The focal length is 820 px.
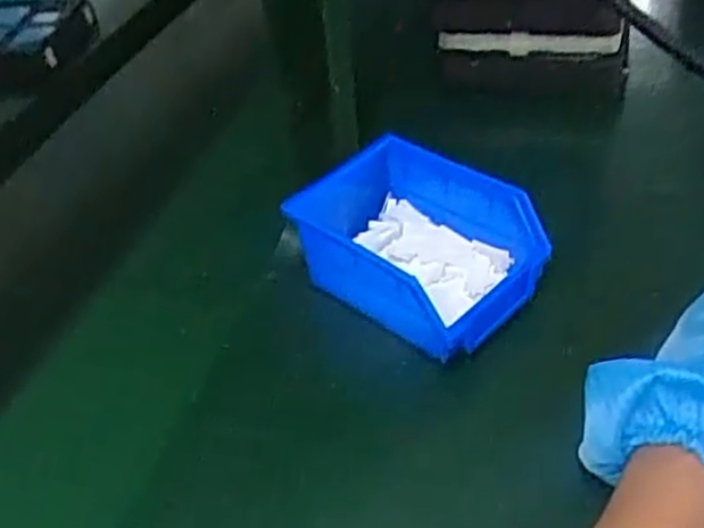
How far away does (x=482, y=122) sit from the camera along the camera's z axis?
736mm

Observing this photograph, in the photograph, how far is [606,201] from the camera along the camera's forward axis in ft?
2.60

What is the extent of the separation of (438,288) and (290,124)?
0.40 meters

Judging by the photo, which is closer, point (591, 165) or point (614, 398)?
point (614, 398)

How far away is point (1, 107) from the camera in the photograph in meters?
0.93

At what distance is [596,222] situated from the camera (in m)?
0.81

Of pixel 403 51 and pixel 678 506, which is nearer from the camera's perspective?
pixel 678 506

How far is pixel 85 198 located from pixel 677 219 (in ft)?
1.94

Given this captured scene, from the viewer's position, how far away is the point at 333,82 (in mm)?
781

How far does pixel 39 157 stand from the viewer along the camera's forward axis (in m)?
0.74

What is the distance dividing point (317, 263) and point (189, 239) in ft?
1.65

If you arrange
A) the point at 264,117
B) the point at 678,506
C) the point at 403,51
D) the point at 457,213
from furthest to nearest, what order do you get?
1. the point at 264,117
2. the point at 403,51
3. the point at 457,213
4. the point at 678,506

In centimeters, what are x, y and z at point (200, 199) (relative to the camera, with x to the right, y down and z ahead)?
(-18.0, -7.7, 96.7)

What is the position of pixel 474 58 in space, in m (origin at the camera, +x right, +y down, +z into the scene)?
(0.106, -0.178, 0.709)

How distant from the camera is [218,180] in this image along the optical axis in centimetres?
94.9

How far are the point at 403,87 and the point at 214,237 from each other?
325 millimetres

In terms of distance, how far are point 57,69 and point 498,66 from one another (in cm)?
47.8

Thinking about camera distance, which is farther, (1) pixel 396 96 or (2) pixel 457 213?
(1) pixel 396 96

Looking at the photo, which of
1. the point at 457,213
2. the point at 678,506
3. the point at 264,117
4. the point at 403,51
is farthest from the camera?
the point at 264,117

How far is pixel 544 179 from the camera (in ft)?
2.49

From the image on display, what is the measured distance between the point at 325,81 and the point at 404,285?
14.17 inches

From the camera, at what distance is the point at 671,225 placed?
83.8 cm

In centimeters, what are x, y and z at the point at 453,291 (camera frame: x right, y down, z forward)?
(6.5, 1.8, 52.9)
